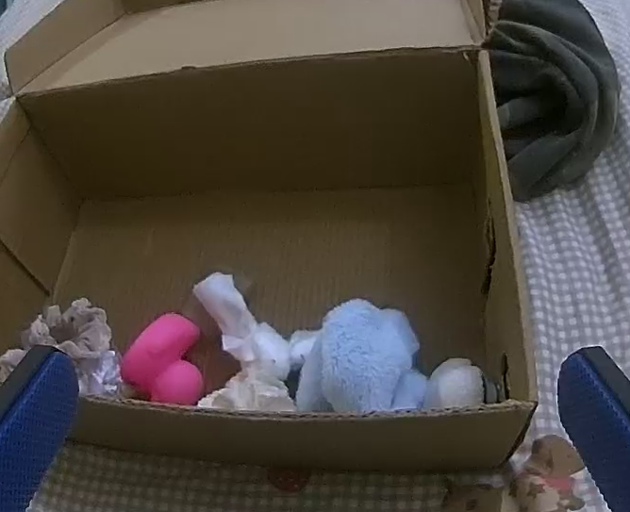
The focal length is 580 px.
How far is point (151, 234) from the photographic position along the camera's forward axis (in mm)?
376

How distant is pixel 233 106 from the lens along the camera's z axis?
0.316m

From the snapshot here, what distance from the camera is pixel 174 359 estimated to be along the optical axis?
0.952 ft

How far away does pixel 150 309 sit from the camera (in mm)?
341

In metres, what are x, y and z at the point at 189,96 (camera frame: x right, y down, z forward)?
(-0.071, -0.088, 0.312)

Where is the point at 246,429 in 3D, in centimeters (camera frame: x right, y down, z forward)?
(-2.5, 6.4, 20.6)

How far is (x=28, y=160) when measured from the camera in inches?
13.27

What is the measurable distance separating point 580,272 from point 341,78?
171 millimetres

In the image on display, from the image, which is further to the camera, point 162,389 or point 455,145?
point 455,145

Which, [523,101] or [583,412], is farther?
[523,101]

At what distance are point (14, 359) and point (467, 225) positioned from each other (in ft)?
0.907

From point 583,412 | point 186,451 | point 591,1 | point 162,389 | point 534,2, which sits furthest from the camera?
point 591,1

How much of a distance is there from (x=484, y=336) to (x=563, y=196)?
0.117 meters

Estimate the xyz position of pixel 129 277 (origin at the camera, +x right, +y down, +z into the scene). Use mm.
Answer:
(-118, 16, 359)

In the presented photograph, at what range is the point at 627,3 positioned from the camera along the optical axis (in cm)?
45.9

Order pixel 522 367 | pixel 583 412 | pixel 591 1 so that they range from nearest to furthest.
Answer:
pixel 583 412 → pixel 522 367 → pixel 591 1

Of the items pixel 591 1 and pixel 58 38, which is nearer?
pixel 58 38

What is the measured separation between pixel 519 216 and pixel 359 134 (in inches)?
4.32

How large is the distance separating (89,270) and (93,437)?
0.454ft

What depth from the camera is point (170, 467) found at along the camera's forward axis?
27.5 cm

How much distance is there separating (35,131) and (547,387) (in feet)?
1.107

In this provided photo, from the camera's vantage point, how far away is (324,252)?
34.3cm

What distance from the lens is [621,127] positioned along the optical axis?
0.346 metres
